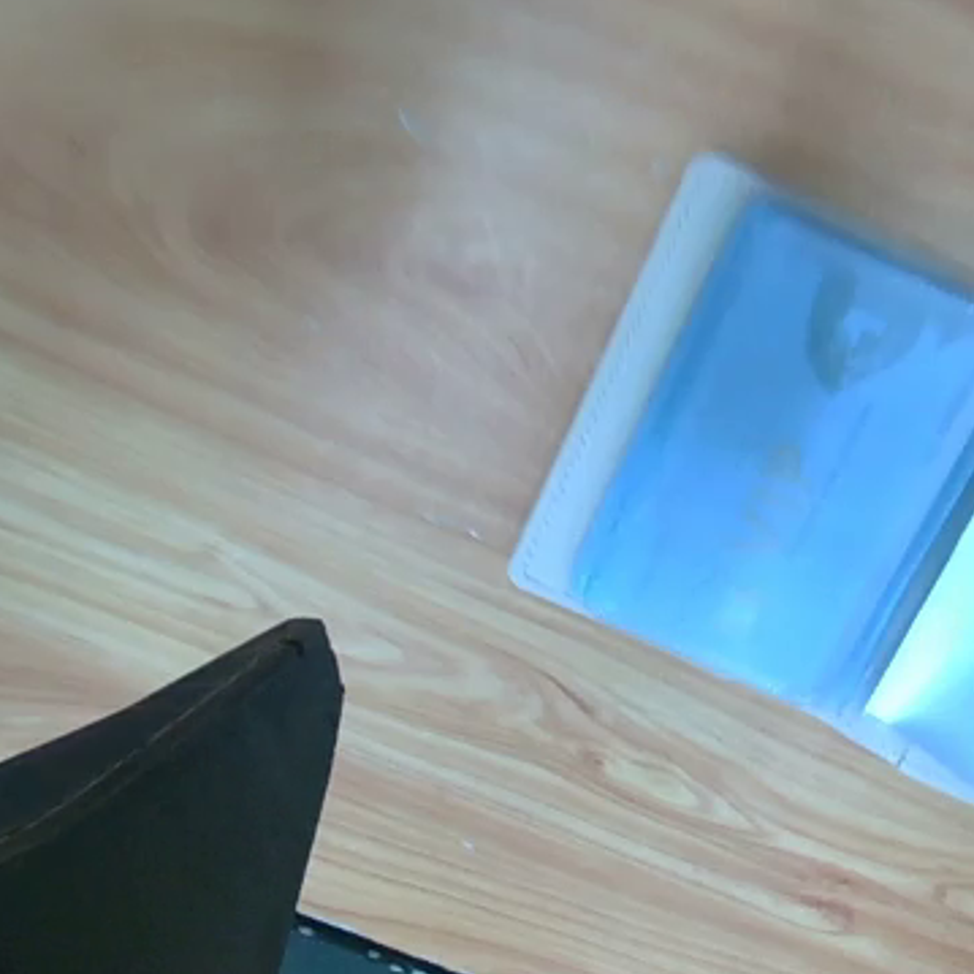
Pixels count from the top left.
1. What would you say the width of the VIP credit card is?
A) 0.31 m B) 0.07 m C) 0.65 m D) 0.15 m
B)
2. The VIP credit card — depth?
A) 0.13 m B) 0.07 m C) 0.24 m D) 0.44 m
C)
